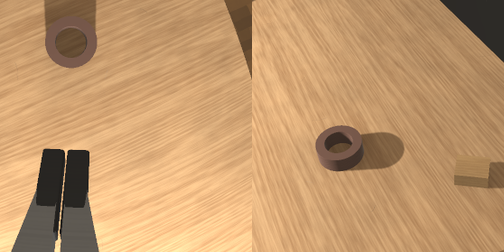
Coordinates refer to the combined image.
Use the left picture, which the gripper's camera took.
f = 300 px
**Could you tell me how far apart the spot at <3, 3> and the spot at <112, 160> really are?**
0.210 m.

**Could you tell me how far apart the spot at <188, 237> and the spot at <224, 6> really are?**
0.297 m.

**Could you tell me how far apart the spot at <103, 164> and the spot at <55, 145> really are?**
0.058 m.

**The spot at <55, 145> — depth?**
0.325 m.

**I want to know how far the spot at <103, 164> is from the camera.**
0.340 m.

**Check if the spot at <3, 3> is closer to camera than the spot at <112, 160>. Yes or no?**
Yes.

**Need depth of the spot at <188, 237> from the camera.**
0.387 m.

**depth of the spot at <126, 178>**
0.350 m.

